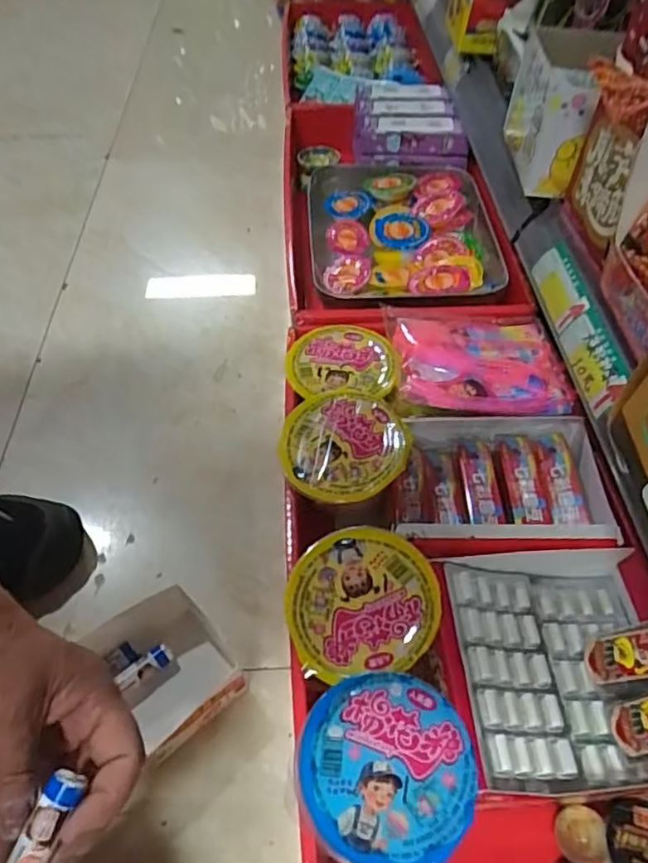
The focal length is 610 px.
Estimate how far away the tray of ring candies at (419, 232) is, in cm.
68.3
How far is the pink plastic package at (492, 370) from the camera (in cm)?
50.8
